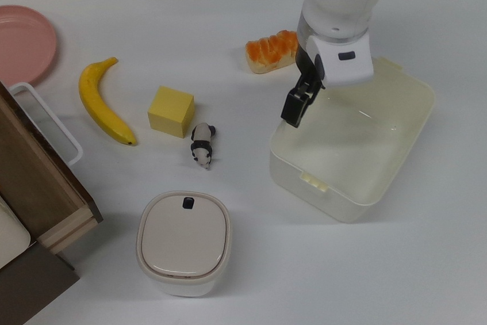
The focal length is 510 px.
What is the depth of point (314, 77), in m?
0.719
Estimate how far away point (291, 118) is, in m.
0.768
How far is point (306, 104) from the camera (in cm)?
77.0
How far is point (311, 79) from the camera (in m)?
0.725
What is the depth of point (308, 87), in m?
0.743
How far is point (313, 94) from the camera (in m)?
0.761
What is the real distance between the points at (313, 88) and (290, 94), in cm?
3.9
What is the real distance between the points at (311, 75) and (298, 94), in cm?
3.2
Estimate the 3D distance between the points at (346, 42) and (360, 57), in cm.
2.6
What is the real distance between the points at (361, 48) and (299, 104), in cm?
12.8
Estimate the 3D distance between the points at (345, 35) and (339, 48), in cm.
1.8
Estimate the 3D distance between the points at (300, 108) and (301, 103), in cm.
1.4
